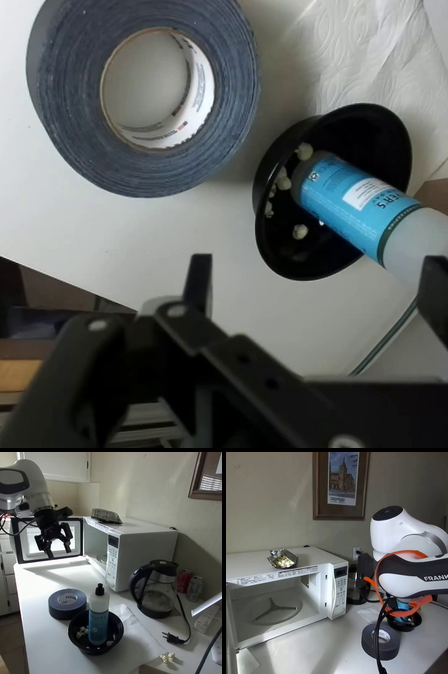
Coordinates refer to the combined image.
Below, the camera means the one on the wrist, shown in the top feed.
Tell me if the point at (246, 230) is beyond 940 mm from the camera. Return JSON.
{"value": false}
i need the depth for the point at (297, 189)
(Unit: millimeters) Return JSON.
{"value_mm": 446}
Work out how far the point at (251, 357) is from the camera's viewpoint. (Unit: millimeters) Return JSON.
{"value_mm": 93}
Need depth of the point at (407, 192) from the camera. (Unit: millimeters) Return JSON.
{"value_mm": 567}
Is the point at (90, 190) nearer to the point the photo was taken from than the point at (259, 161)? Return JSON.
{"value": true}
The point at (17, 348) — depth in millimeters? Return JSON.
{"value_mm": 414}
How far is the point at (246, 230) from the point at (17, 348) in millimeters? Return JSON.
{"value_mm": 240}
